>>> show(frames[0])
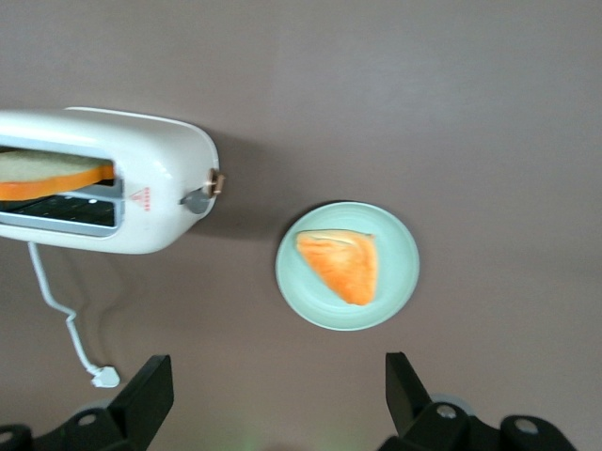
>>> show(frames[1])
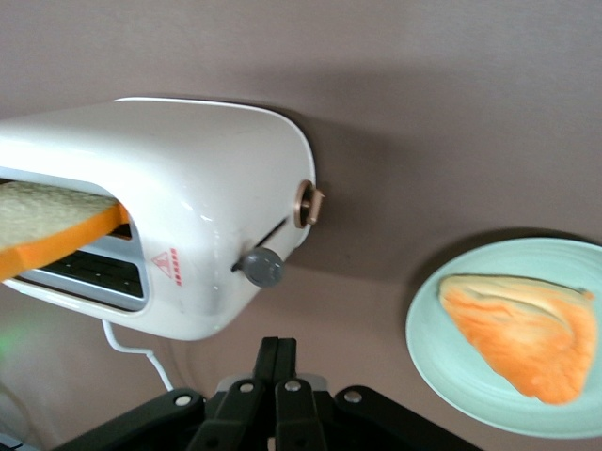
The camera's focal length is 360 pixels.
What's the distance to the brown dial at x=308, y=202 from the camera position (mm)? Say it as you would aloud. two hundred ninety millimetres
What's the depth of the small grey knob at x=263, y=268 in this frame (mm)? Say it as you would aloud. two hundred millimetres
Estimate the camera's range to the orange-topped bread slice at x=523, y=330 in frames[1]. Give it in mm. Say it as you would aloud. two hundred seventy-two millimetres
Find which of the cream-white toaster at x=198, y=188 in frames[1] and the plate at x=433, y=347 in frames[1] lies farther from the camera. the plate
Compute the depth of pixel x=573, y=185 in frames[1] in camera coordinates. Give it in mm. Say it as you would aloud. two hundred sixty-one millimetres
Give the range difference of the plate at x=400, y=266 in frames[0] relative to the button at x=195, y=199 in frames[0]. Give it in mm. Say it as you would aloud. one hundred sixty-four millimetres
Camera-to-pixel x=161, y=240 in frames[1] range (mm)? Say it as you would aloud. one hundred ninety-two millimetres
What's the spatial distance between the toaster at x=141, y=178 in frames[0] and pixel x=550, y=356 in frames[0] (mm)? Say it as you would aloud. six hundred forty-nine millimetres
